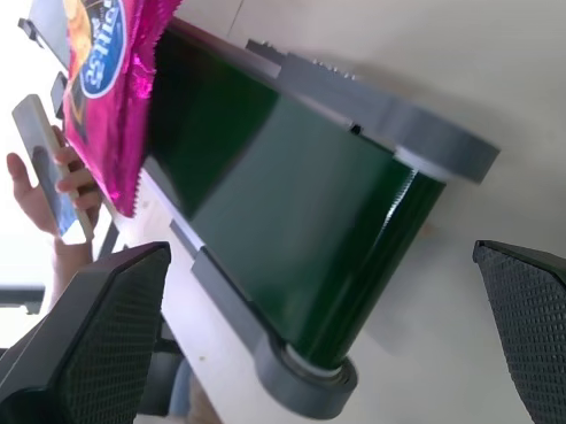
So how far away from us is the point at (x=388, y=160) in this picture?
It's roughly 5.6 inches from the lens.

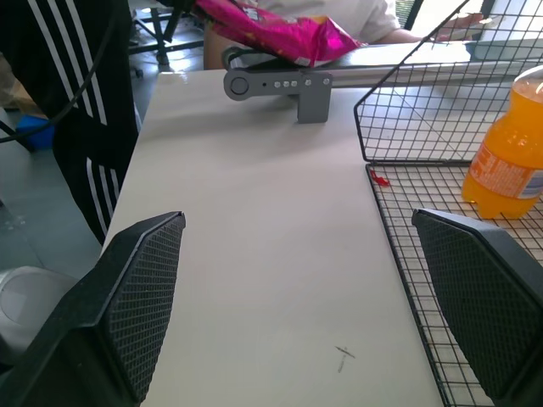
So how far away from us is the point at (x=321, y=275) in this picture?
It's roughly 10.5 inches from the lens.

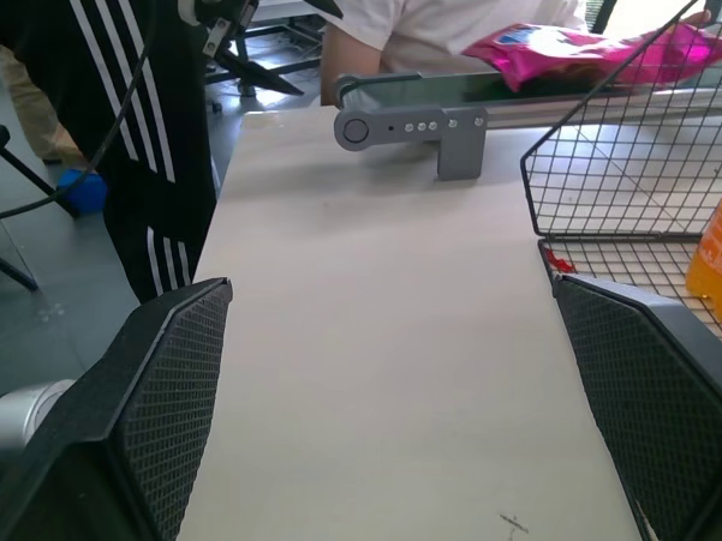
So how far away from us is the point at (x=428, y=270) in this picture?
It's roughly 13.9 inches from the lens.

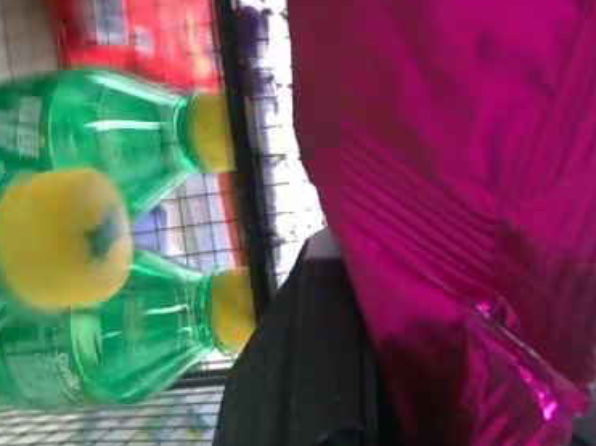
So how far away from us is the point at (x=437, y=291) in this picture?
It's roughly 2.5 inches from the lens.

